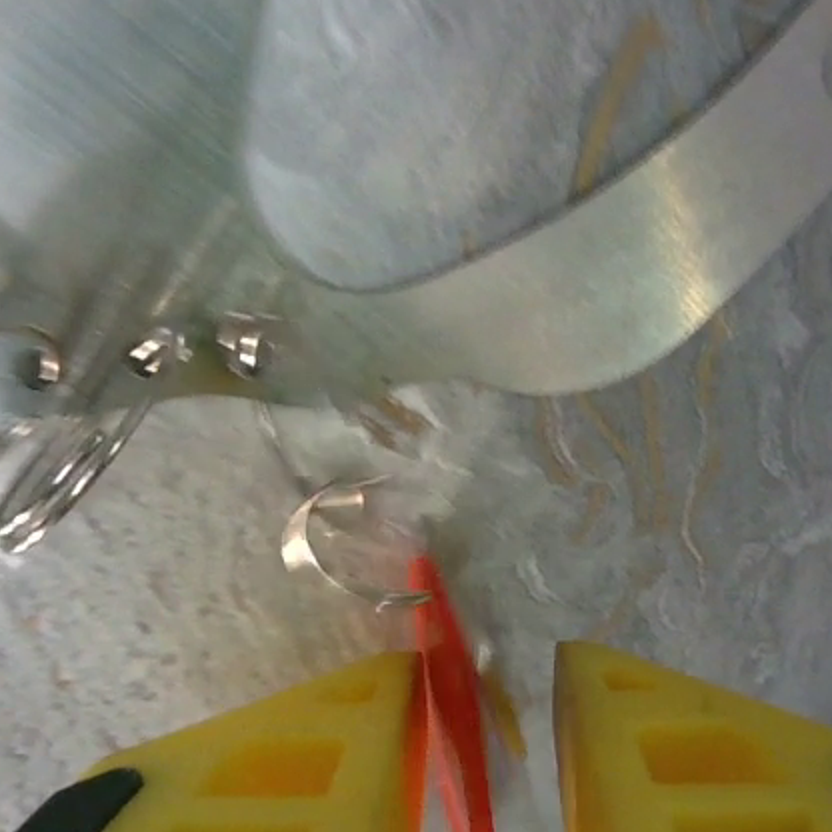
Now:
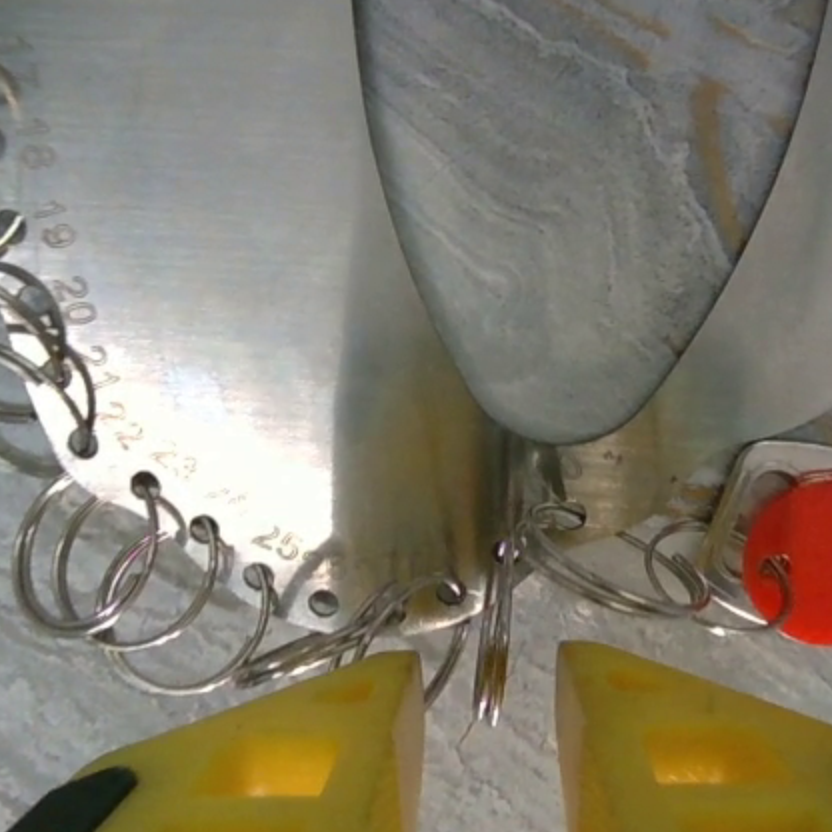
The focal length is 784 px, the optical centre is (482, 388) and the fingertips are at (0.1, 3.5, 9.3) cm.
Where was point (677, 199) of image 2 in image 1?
[563, 107]
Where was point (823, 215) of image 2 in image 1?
[659, 216]
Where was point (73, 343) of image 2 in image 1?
out of view
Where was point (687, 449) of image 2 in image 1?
[419, 356]
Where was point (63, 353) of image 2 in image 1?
out of view
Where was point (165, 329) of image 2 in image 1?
out of view
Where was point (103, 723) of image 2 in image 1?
out of view
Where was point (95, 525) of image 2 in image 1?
out of view
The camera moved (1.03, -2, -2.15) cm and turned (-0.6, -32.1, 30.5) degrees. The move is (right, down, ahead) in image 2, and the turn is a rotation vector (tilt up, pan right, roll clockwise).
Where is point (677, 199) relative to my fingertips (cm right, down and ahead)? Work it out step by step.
In image 1: (563, 107)
Lens distortion: small
Corrected for the turn = (563, 107) rotated by (0.6, 32.1, -30.5) degrees = (857, -86)
Parallax in y = -86 − 199 = -285 px
Pixels from centre = -86 − 388 = -474 px
Depth = (focal length × move down − pixels from centre × move ahead) ÷ parallax = (784 × (-2) − (-474) × (-2.15)) ÷ (-285) = (-1568 − 1019.1) ÷ (-285) = -2587.1 ÷ (-285) = 9.1 cm
Right of the camera = (x − centre x) × depth ÷ focal length = (677 − 482) × 9.1 ÷ 784 = 2.3 cm
Down from the camera = (y − centre y) × depth ÷ focal length = (199 − 388) × 9.1 ÷ 784 = -2.2 cm
Offset = (right, down, depth) − fingertips = (2.3, -2.2, 9.1) − (0.1, 3.5, 9.3) = (2.2, -5.7, -0.2) cm
Between the fingers? no
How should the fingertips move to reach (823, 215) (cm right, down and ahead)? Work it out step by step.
In image 1: (659, 216)
Lens distortion: small
Corrected for the turn = (659, 216) rotated by (0.6, 32.1, -30.5) degrees = (1055, -72)
Parallax in y = -72 − 215 = -287 px
Pixels from centre = -72 − 388 = -460 px
Depth = (focal length × move down − pixels from centre × move ahead) ÷ parallax = (784 × (-2) − (-460) × (-2.15)) ÷ (-287) = (-1568 − 989) ÷ (-287) = -2557 ÷ (-287) = 8.9 cm
Right of the camera = (x − centre x) × depth ÷ focal length = (823 − 482) × 8.9 ÷ 784 = 3.9 cm
Down from the camera = (y − centre y) × depth ÷ focal length = (215 − 388) × 8.9 ÷ 784 = -2.0 cm
Offset = (right, down, depth) − fingertips = (3.9, -2.0, 8.9) − (0.1, 3.5, 9.3) = (3.8, -5.5, -0.4) cm
Between the fingers? no
